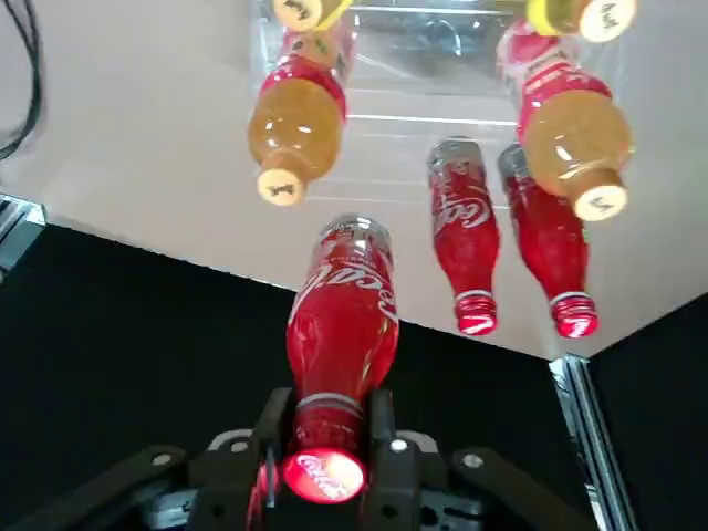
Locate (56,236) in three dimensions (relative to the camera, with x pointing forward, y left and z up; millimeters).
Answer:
(753, 529, 63)

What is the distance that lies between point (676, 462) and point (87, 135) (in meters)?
1.097

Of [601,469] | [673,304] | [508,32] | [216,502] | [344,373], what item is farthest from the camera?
[601,469]

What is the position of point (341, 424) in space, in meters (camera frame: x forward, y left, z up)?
(0.130, 0.004, -0.046)

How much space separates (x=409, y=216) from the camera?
67.5 centimetres

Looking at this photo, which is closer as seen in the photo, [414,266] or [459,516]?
[459,516]

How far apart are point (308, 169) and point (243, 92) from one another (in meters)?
0.324

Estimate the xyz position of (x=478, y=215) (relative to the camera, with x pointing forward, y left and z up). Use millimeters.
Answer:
(324, -92, 43)

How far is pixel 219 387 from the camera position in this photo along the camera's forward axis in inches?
28.40

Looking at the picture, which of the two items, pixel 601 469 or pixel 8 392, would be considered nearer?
pixel 8 392

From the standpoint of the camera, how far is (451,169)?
36.3cm

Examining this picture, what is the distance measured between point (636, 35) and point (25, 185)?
86.1cm

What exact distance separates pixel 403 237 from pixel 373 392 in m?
0.584

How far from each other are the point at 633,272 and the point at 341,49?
0.654 m

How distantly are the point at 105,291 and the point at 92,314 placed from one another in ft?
0.149

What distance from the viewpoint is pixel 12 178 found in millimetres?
668

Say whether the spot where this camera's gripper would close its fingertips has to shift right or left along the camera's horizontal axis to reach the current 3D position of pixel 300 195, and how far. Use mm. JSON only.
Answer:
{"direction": "left", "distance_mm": 26}

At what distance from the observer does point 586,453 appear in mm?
892

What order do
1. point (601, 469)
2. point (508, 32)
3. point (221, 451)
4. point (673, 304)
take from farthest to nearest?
point (601, 469) > point (673, 304) > point (508, 32) > point (221, 451)

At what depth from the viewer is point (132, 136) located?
0.592 metres

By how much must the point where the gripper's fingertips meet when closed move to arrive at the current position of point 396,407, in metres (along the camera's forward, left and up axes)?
(0.670, -0.087, -0.211)

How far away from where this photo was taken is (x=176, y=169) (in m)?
0.631

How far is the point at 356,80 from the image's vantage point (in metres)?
0.508

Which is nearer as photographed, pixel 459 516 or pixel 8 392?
pixel 459 516

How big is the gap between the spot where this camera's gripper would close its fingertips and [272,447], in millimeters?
42

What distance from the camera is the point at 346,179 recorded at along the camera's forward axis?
62.7cm

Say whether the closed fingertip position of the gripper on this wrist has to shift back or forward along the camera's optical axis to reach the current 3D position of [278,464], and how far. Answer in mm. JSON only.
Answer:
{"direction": "back", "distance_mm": 33}
